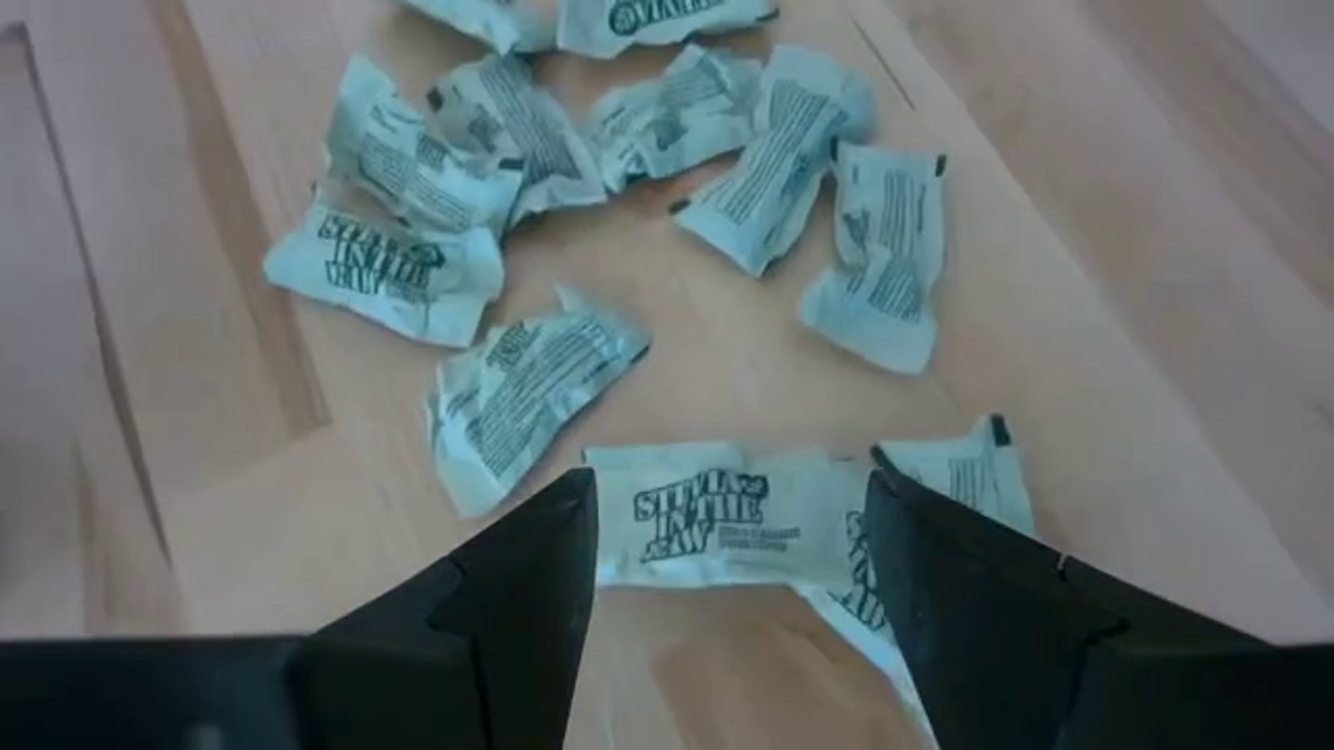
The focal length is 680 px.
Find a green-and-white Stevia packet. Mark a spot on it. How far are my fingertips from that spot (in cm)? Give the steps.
Where the fingertips would meet: pixel (736, 502), depth ≈ 11.0 cm
Green-and-white Stevia packet: pixel (747, 211), depth ≈ 15.8 cm
Forward = object depth - fingertip depth = 15.8 - 11.0 = 4.8 cm
Right of the fingertips ≈ 0.7 cm
Down from the fingertips ≈ -6.0 cm
Total distance = √(forward² + right² + down²) = √(4.8² + 0.7² + (-6.0)²) = 7.7 cm
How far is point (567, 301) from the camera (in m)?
0.16
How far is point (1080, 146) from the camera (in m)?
0.17
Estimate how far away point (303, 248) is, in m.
0.16
